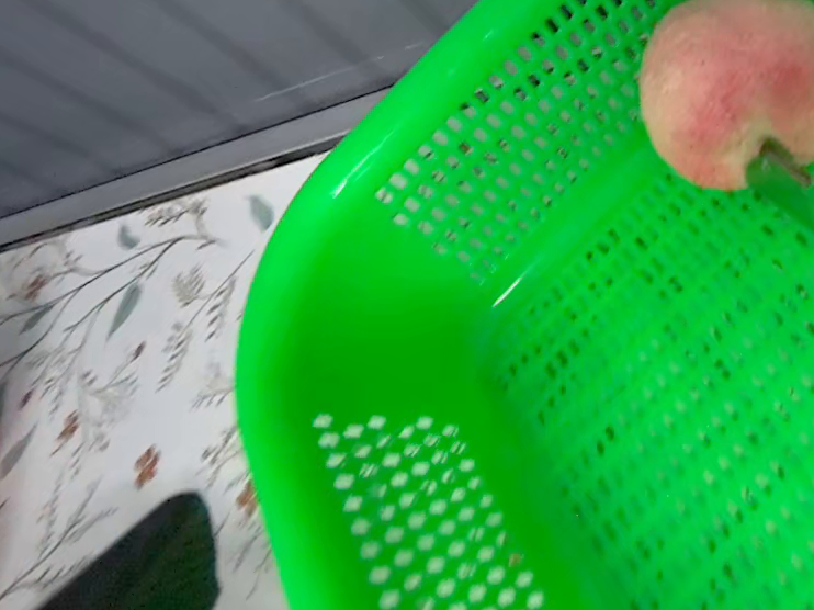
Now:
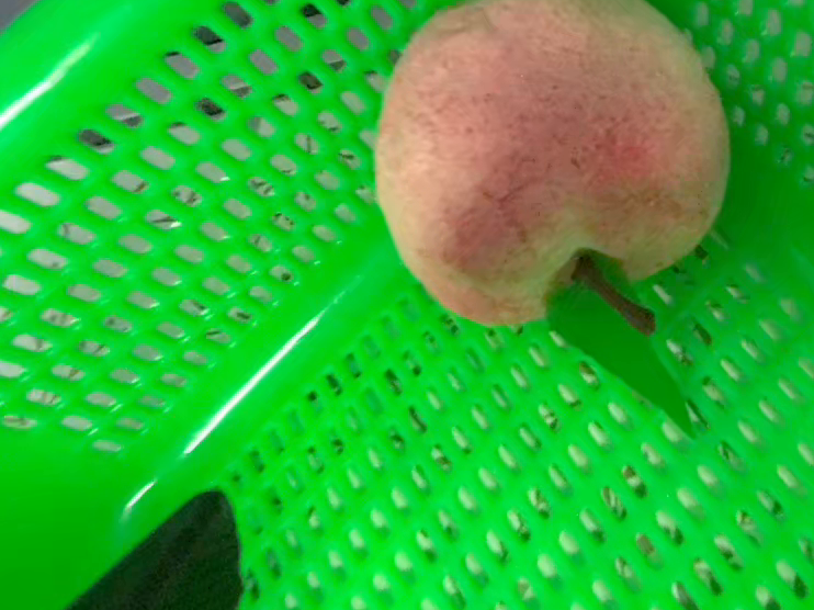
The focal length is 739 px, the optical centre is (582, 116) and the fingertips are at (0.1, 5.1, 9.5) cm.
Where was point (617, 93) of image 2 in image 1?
[784, 39]
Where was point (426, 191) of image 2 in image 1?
[678, 97]
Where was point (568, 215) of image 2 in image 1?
[759, 108]
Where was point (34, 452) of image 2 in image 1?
[439, 272]
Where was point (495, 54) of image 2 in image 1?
[715, 22]
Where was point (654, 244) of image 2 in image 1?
[809, 130]
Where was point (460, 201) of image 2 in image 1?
[698, 101]
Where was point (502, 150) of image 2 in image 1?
[721, 71]
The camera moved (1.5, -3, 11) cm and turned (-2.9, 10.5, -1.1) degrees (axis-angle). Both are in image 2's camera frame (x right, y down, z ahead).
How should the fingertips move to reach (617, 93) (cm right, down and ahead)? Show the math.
In image 1: (784, 39)
Lens distortion: small, but non-square pixels can throw off triangulation
Estimated depth ≈ 13.3 cm
Right of the camera = (x - centre x) * depth / focal length = (617 - 582) * 13.3 / 739 = 0.6 cm
Down from the camera = (y - centre y) * depth / focal length = (93 - 116) * 13.3 / 739 = -0.4 cm
Offset = (right, down, depth) - fingertips = (0.6, -0.4, 13.3) - (0.1, 5.1, 9.5) = (0.5, -5.5, 3.8) cm
Between the fingers? no
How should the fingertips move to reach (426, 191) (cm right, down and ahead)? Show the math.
In image 1: (678, 97)
Lens distortion: small
With the camera's turn undone = (678, 97) rotated by (2.9, -10.5, 1.1) degrees = (543, 60)
Shift in y = 60 - 191 = -131 px
Pixels from centre = 60 - 116 = -56 px
Depth = (focal length * move down - pixels from centre * move ahead) / shift = (739 * (-3) - (-56) * 11) / (-131) = (-2217 - (-616)) / (-131) = -1601 / (-131) = 12.2 cm
Right of the camera = (x - centre x) * depth / focal length = (426 - 582) * 12.2 / 739 = -2.6 cm
Down from the camera = (y - centre y) * depth / focal length = (191 - 116) * 12.2 / 739 = 1.2 cm
Offset = (right, down, depth) - fingertips = (-2.6, 1.2, 12.2) - (0.1, 5.1, 9.5) = (-2.7, -3.9, 2.7) cm
Between the fingers? no
